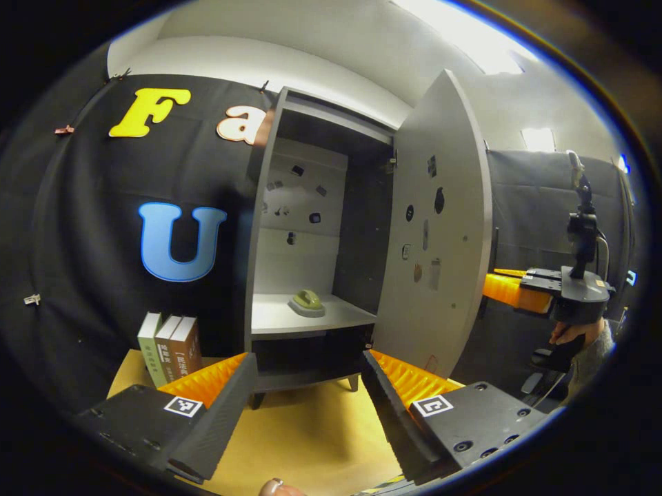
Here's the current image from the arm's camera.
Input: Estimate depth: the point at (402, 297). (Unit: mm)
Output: 504 millimeters
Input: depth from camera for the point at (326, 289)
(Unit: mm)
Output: 857 millimeters
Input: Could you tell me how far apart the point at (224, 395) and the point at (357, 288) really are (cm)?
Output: 66.0 centimeters
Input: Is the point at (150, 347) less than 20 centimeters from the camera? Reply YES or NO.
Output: NO
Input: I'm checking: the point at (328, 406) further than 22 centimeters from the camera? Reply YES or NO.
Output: YES
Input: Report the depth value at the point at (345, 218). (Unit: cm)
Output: 83.9 centimeters
